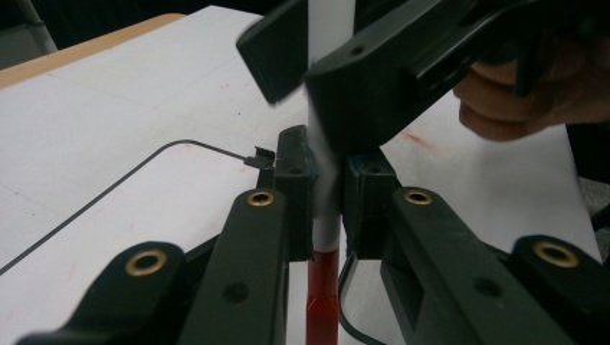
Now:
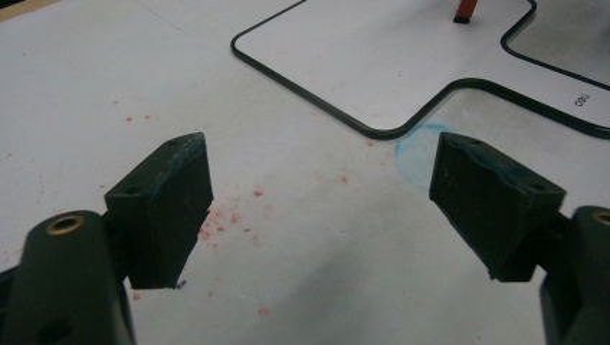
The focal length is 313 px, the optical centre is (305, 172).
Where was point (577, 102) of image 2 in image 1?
out of view
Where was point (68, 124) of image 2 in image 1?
out of view
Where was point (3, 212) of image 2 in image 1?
out of view
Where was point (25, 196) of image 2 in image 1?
out of view
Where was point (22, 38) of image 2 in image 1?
out of view
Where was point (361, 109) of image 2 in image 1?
out of view
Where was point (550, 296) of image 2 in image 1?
on the gripper
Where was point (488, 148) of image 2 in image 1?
on the gripper
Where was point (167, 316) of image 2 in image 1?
out of view
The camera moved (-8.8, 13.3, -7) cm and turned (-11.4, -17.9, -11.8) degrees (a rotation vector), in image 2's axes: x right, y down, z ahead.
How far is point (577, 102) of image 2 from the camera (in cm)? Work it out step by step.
Same point in image 1: out of view, so can't triangulate
Estimated depth ≈ 18.1 cm
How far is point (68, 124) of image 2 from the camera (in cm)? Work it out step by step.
Same point in image 1: out of view, so can't triangulate
Estimated depth ≈ 20.6 cm
